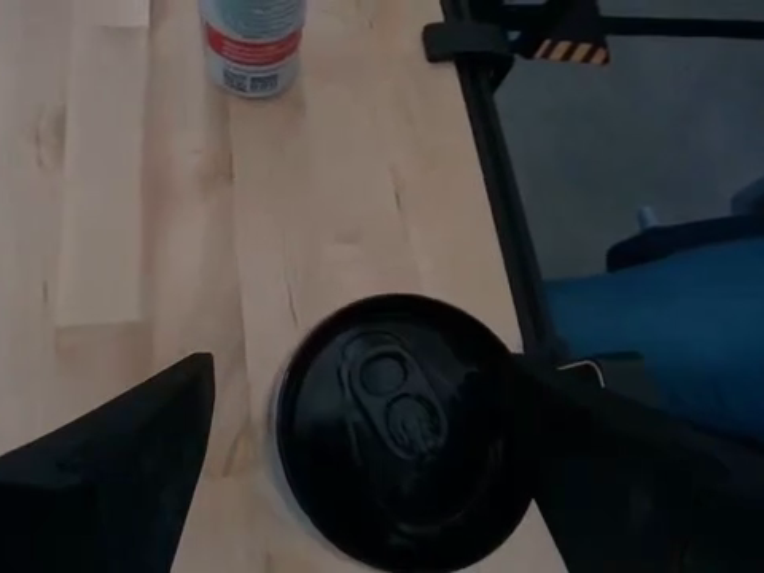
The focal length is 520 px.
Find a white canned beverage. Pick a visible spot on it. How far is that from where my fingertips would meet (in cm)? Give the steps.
Where the fingertips would meet: pixel (361, 381), depth: about 11.0 cm
White canned beverage: pixel (252, 26), depth: about 25.5 cm
Ahead = object depth - fingertip depth = 25.5 - 11.0 = 14.5 cm
Right of the fingertips: about -4.1 cm
Down from the fingertips: about -15.1 cm
Straight-line distance = sqrt(ahead^2 + right^2 + down^2) = sqrt(14.5^2 + (-4.1)^2 + (-15.1)^2) = 21.3 cm
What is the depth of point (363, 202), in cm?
29.7
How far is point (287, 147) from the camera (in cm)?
30.2
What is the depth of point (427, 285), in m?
0.285
